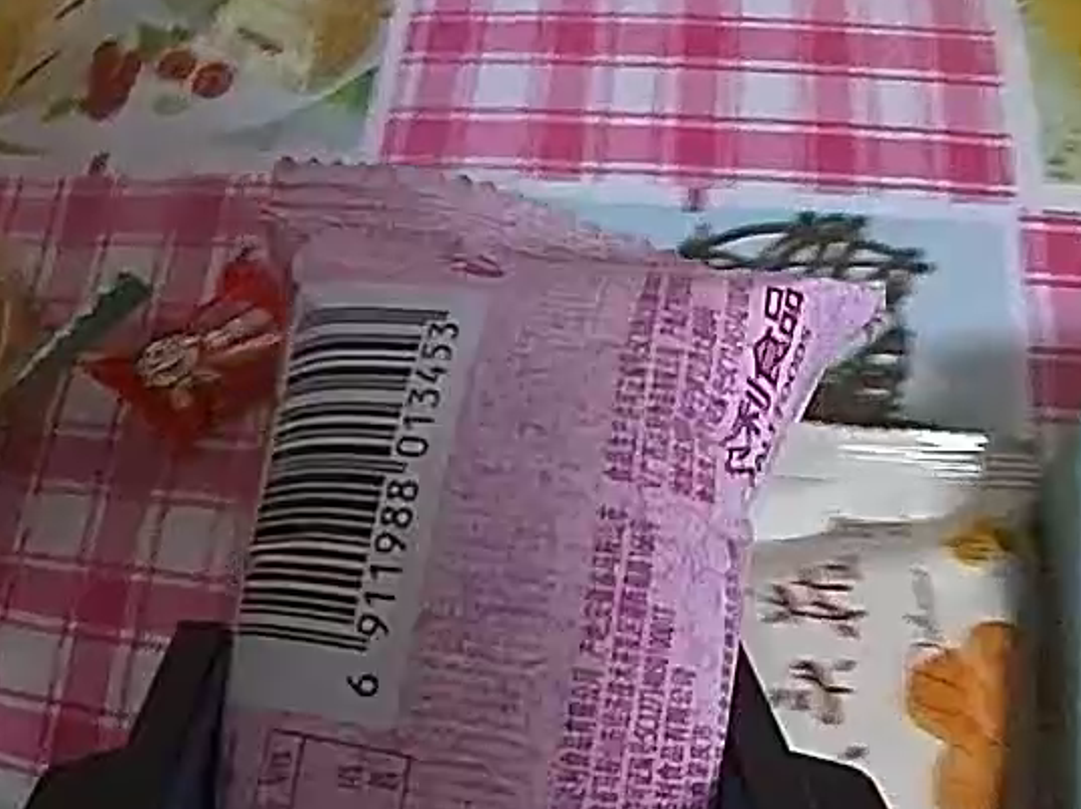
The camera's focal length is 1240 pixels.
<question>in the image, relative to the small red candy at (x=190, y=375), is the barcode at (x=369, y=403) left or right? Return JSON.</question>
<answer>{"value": "right"}</answer>
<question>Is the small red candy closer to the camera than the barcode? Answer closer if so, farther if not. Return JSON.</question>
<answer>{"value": "farther"}</answer>
